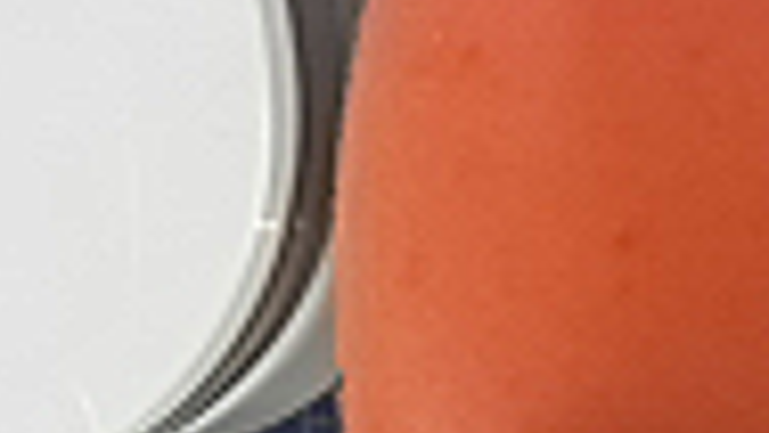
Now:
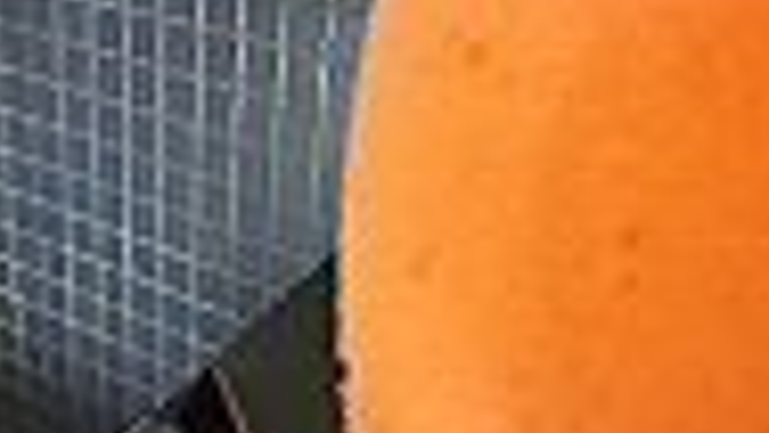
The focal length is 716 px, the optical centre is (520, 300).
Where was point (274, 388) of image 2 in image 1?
out of view
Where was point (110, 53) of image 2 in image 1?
hidden
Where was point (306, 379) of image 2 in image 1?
out of view
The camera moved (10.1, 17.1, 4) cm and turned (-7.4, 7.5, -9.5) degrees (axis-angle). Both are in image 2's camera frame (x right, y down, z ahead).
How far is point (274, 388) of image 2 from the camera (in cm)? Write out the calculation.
Same point in image 1: out of view, so can't triangulate
Estimated depth ≈ 51.1 cm
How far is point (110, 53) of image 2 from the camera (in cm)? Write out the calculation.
Same point in image 1: hidden, so can't triangulate
Estimated depth ≈ 78.9 cm
